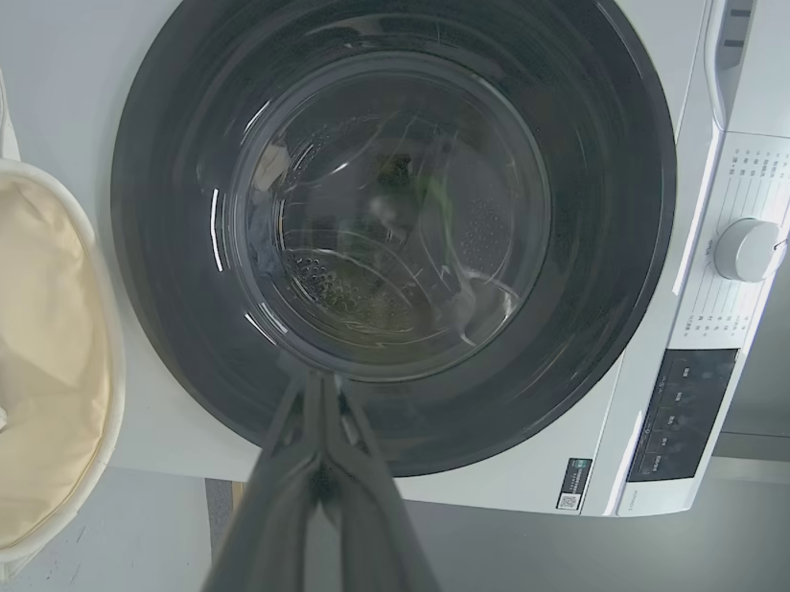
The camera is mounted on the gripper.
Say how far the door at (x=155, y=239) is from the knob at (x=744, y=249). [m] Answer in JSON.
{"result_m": 0.547}
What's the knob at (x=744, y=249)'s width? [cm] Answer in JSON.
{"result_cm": 5.6}
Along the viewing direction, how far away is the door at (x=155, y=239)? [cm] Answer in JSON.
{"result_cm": 42.2}
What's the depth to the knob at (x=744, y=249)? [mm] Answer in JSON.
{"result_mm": 420}
